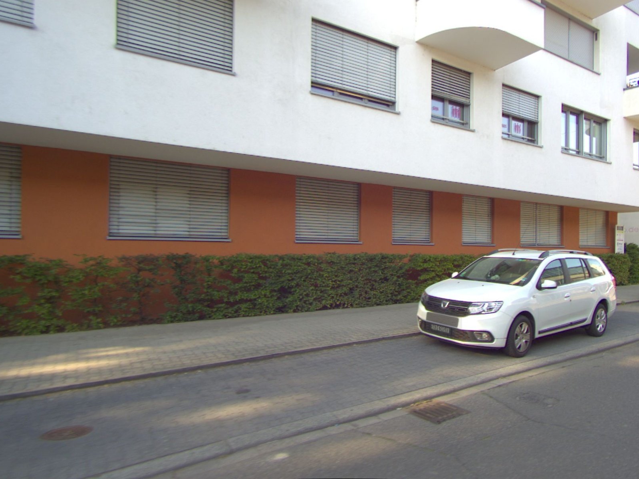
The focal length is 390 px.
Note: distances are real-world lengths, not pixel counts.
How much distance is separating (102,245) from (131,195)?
3.55 ft

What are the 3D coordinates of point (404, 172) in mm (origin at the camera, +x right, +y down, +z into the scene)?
(2066, -1547, 9372)

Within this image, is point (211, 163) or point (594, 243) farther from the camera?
point (594, 243)

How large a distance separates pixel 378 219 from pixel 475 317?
18.5ft

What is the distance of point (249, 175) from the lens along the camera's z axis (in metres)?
9.16

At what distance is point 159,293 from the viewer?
27.1 ft

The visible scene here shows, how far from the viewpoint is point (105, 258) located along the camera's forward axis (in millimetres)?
7776

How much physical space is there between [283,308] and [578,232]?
1363cm

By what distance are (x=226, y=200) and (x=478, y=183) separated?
6.71 m

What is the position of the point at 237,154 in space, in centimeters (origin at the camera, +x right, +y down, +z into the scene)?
(-159, -158, 779)

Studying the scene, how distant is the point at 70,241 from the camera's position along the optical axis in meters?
7.59

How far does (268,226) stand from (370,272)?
2754 millimetres

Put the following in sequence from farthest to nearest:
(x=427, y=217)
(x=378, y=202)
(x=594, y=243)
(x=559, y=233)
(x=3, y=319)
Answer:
(x=594, y=243) > (x=559, y=233) > (x=427, y=217) > (x=378, y=202) > (x=3, y=319)

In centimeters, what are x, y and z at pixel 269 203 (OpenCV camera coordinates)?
(-116, -81, 937)

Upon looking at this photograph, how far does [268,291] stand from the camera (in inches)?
340

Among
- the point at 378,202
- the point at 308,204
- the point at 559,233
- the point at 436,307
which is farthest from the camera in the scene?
the point at 559,233

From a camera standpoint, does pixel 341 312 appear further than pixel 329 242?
No

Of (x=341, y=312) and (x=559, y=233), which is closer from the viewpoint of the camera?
(x=341, y=312)

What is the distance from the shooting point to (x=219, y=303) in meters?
8.38

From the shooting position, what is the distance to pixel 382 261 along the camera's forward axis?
10.2 m

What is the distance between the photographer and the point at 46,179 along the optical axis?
7441mm

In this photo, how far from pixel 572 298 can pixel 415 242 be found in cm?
524

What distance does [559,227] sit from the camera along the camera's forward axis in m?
15.0
